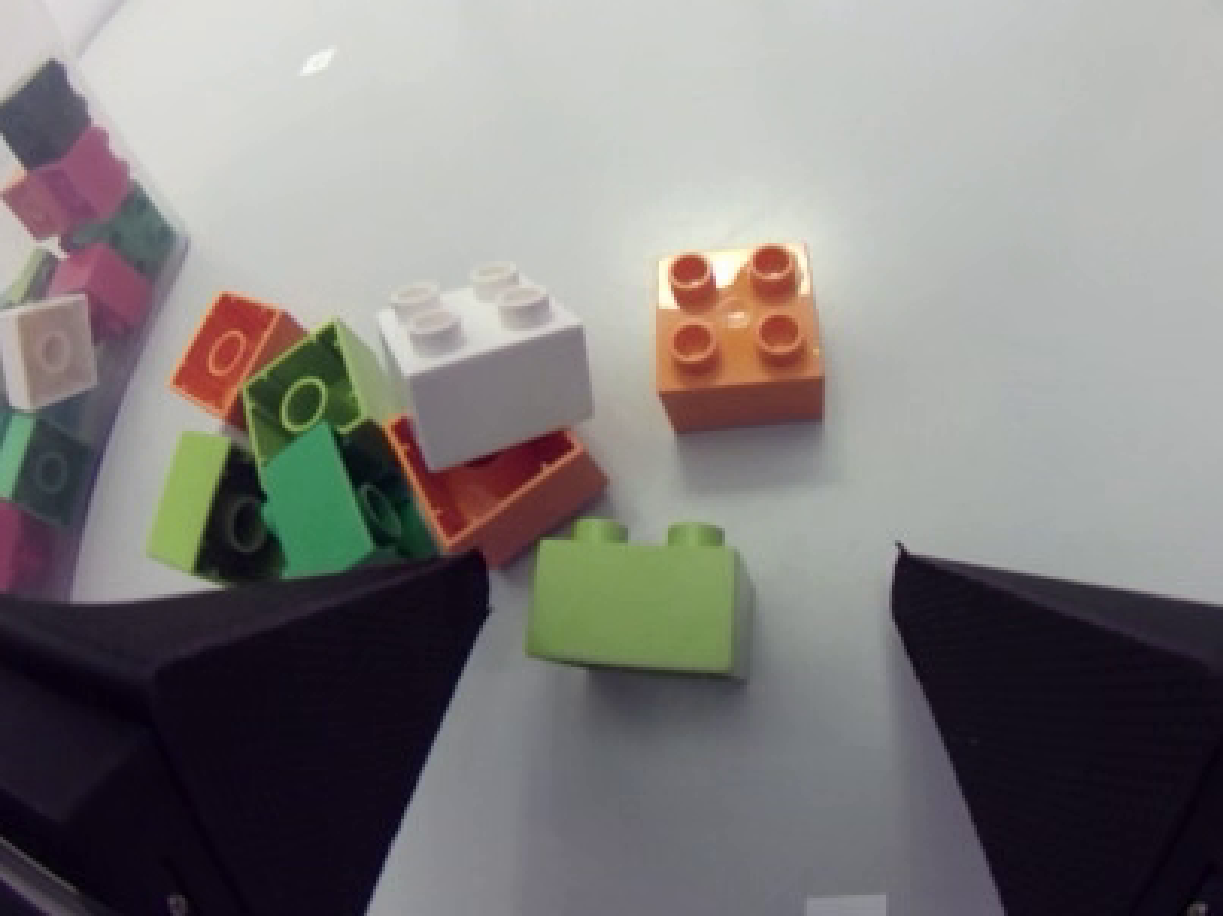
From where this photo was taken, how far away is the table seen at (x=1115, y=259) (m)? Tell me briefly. 0.145 m.
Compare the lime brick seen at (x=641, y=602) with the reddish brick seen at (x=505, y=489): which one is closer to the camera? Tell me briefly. The lime brick is nearer the lens.
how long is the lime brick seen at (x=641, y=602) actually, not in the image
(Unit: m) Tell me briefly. 0.033 m.
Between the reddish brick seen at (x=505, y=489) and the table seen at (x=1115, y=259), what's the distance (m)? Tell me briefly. Estimated: 0.151 m.
